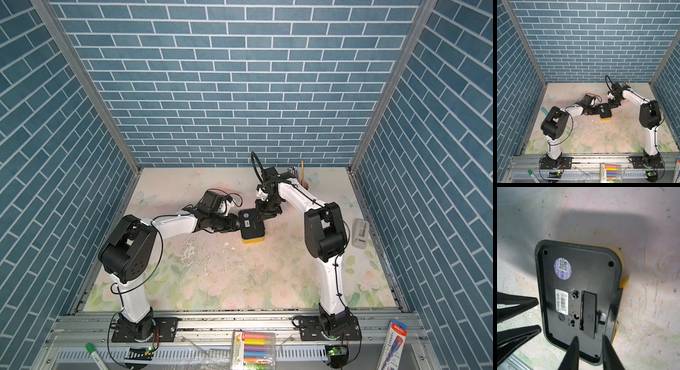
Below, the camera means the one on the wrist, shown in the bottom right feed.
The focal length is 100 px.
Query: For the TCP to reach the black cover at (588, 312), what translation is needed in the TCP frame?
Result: Left 0 mm; up 1 mm; forward 34 mm.
